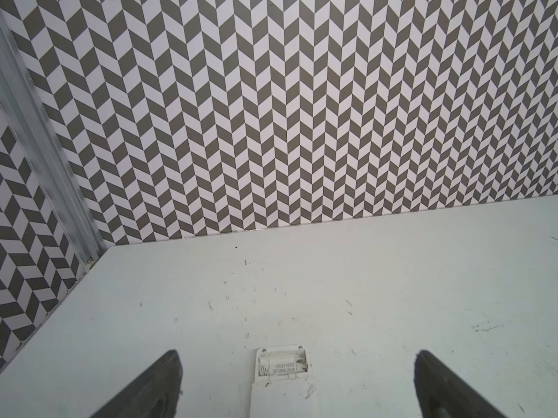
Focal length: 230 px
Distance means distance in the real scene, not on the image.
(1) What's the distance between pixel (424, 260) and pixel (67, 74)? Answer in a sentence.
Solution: The Euclidean distance from pixel (424, 260) to pixel (67, 74) measures 61.0 centimeters.
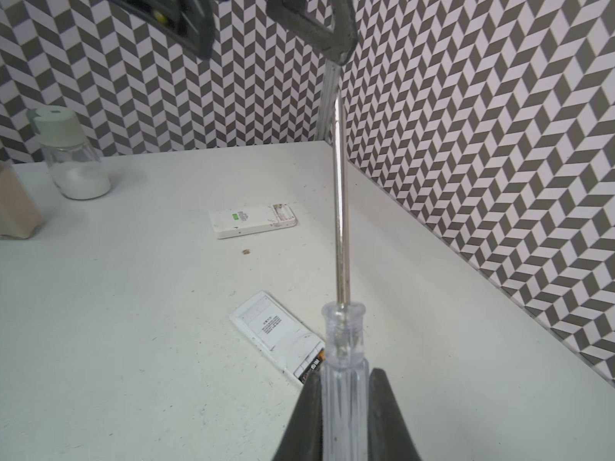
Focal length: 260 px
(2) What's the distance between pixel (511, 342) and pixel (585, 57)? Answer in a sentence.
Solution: The Euclidean distance from pixel (511, 342) to pixel (585, 57) measures 39.1 centimeters.
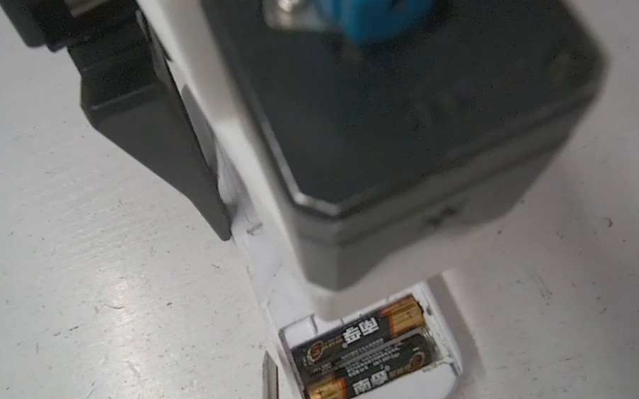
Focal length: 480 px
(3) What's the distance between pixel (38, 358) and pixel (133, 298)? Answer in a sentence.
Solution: The Euclidean distance from pixel (38, 358) to pixel (133, 298) measures 4.5 centimeters.
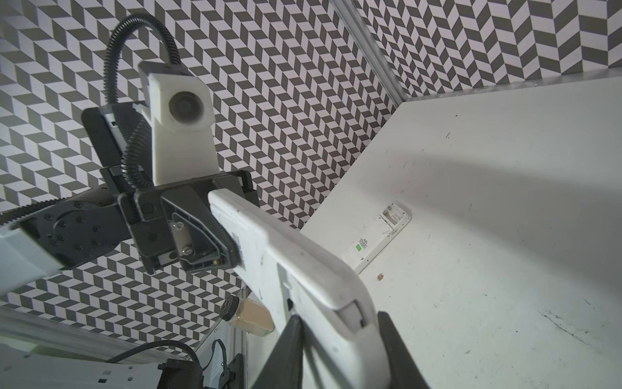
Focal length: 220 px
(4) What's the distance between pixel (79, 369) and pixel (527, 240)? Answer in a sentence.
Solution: The Euclidean distance from pixel (79, 369) to pixel (527, 240) measures 60.0 centimeters.
